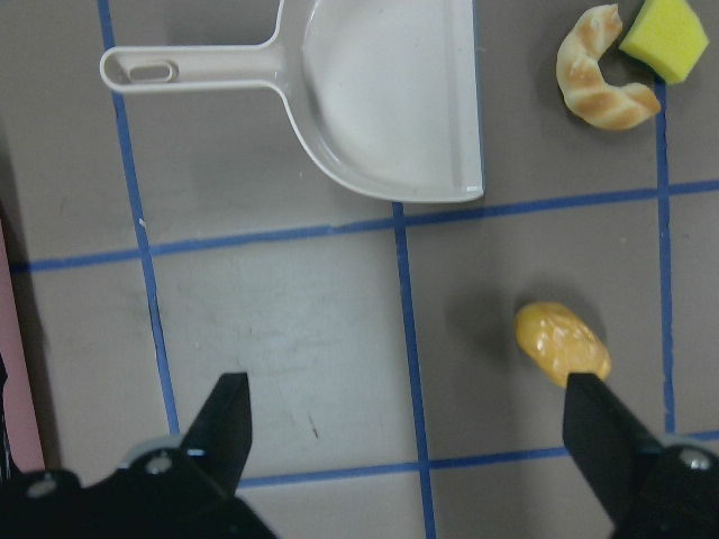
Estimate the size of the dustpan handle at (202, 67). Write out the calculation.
Actual size ≈ 14.4 cm
Edge pixels: (100, 71), (283, 64)
Size in pixels = √((283 − 100)² + (71 − 64)²) = 183 px
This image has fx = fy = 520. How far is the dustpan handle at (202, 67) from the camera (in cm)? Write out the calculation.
Distance = focal length × actual size ÷ size in pixels = 520 × 14.4 ÷ 183 = 40.9 cm
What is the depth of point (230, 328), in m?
0.49
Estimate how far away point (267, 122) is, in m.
0.48
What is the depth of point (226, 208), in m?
0.49
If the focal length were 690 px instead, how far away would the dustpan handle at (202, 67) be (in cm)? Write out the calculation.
Distance = focal length × actual size ÷ size in pixels = 690 × 14.4 ÷ 183 = 54.3 cm
